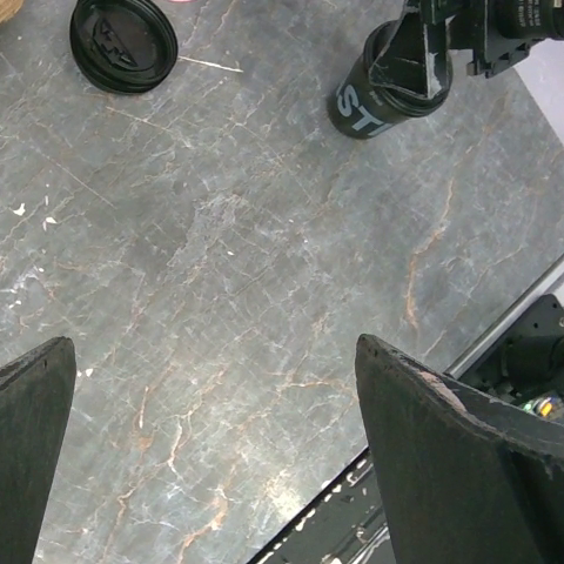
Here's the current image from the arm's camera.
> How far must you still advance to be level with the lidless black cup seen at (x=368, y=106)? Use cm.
33.8 cm.
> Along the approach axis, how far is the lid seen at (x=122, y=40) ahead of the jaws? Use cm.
36.8 cm.
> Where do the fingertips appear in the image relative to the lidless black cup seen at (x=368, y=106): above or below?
Below.
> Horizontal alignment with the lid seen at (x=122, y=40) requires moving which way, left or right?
Left.
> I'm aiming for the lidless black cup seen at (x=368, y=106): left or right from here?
Right.
